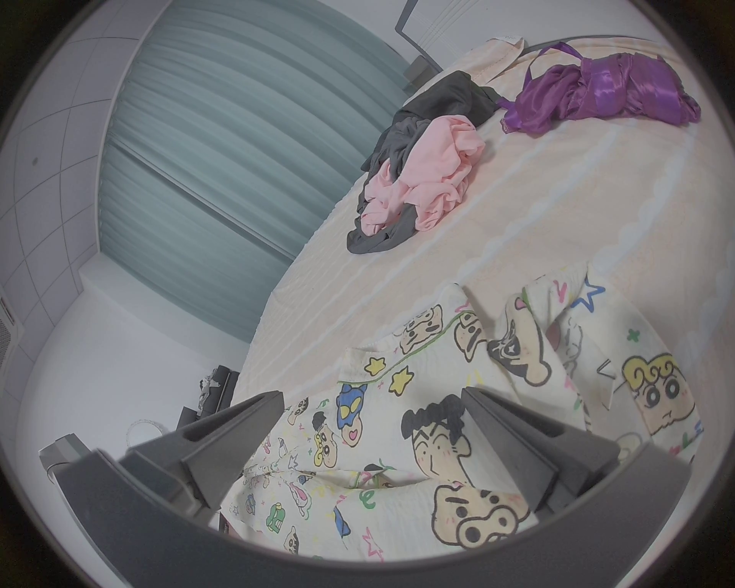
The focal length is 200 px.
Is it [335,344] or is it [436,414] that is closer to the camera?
[436,414]

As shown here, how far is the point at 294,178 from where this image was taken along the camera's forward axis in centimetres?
129.3

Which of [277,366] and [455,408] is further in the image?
[277,366]

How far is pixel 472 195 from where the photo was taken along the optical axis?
0.702ft

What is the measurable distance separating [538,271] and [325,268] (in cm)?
51.0

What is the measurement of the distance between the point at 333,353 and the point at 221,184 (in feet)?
5.685

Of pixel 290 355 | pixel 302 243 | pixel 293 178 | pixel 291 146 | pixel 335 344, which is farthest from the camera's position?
pixel 302 243

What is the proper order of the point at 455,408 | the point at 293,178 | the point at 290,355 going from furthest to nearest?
the point at 293,178, the point at 290,355, the point at 455,408

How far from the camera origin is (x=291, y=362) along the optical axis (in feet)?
1.327

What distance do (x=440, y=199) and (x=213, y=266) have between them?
2134 mm

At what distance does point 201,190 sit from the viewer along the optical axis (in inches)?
47.54

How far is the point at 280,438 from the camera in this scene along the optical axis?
0.265 meters

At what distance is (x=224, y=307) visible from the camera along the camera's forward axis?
196.4 cm

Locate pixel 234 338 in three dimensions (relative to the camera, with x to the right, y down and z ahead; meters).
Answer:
(-1.789, 0.598, 2.324)

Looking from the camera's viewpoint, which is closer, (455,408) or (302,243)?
(455,408)

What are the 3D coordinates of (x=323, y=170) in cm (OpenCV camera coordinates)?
(-31.6, -89.7, 128.1)

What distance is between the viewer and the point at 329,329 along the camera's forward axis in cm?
33.5

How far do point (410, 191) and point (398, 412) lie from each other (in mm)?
266

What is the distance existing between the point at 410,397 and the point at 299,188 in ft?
5.210

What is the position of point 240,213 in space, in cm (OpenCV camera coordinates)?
(-104.3, -65.7, 139.5)

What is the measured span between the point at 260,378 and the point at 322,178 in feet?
4.424

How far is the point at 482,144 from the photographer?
7.84 inches

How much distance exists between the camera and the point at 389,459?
109mm
